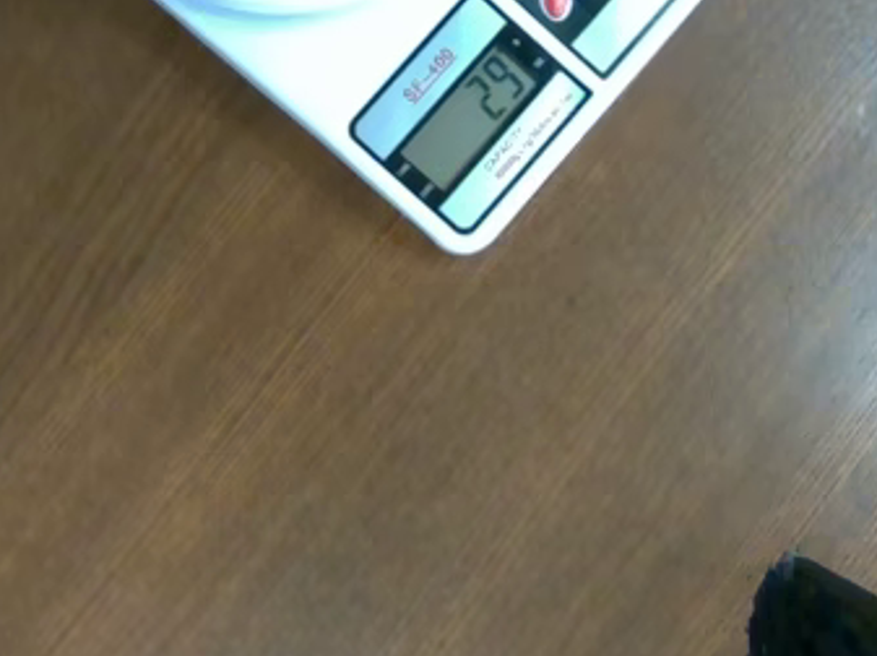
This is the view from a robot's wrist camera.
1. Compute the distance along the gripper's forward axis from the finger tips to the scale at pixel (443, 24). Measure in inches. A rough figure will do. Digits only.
9
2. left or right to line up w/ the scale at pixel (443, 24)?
right
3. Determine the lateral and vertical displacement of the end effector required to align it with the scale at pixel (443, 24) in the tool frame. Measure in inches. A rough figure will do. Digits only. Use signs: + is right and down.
[1, -1]
